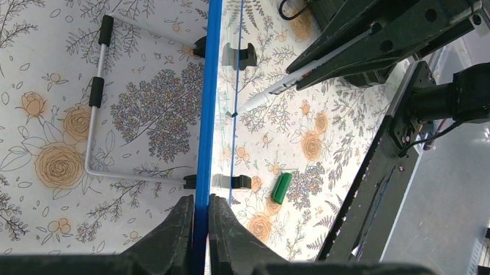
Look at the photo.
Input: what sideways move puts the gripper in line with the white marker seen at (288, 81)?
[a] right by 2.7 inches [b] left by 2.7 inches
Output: a
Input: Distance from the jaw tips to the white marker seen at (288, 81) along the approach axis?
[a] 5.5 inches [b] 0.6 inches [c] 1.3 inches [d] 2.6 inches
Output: a
